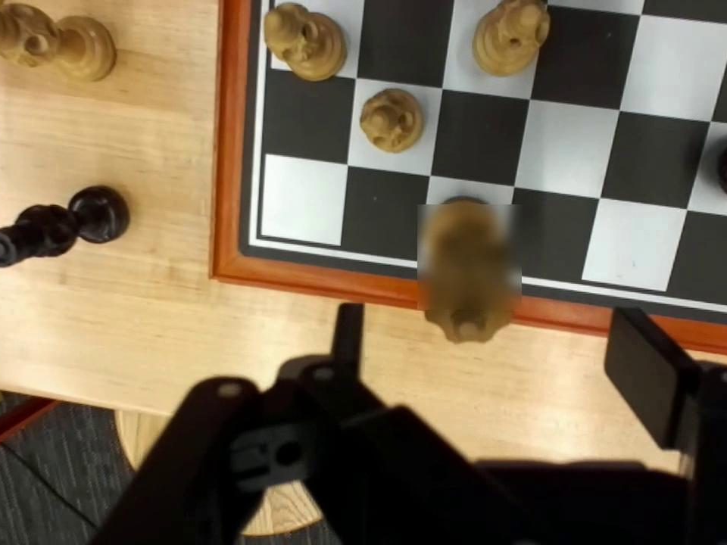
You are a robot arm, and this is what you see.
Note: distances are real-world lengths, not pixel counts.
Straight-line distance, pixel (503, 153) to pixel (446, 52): 52 millimeters.
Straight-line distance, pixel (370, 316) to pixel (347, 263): 38 millimeters.
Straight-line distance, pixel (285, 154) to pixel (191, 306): 109 millimeters.
